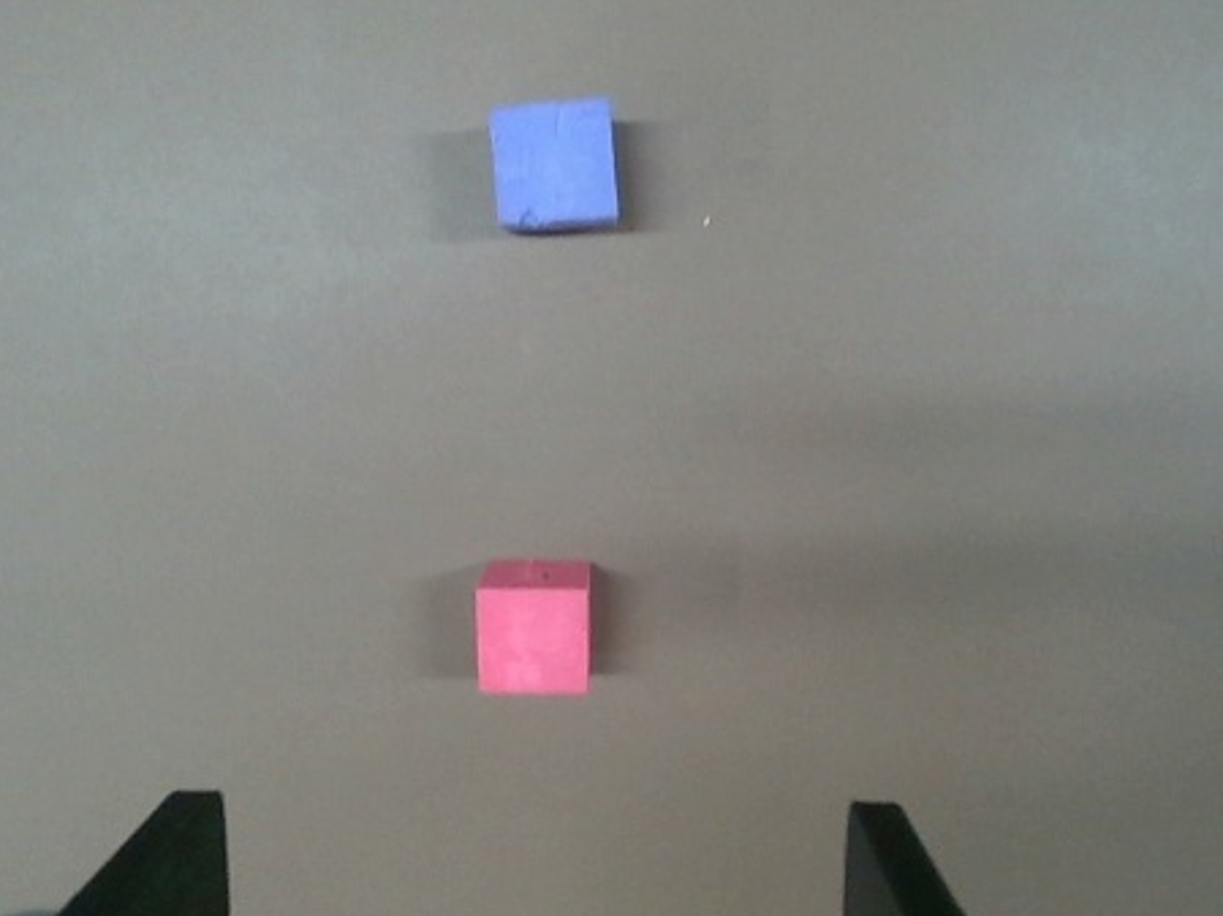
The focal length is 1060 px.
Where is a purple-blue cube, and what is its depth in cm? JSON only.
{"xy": [553, 164], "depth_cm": 53.3}
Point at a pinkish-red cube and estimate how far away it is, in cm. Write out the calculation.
Position in the image: (536, 626)
Opposite edges: (474, 627), (591, 627)
Apparent size = 591 - 474 = 117 px
Actual size ≈ 6.3 cm
Distance from the camera = focal length × actual size / apparent size = 1060 × 6.3 / 117 = 57.1 cm
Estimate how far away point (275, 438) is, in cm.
61.4
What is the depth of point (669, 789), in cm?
64.6
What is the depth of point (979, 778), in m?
0.643
